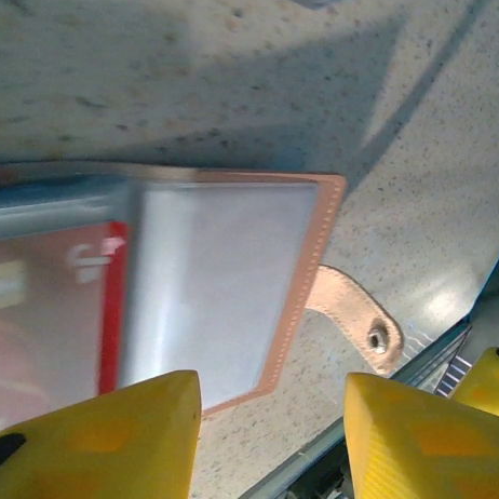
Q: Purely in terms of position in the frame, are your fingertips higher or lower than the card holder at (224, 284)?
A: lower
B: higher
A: A
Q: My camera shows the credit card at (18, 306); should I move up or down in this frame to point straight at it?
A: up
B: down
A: A
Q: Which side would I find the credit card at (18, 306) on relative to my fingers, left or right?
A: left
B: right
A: A
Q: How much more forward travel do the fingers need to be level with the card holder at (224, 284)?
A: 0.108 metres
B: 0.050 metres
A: B
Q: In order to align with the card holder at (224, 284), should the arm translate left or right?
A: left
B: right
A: A
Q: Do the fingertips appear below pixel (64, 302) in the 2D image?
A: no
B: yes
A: B
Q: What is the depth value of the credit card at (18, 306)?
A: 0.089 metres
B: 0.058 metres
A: A
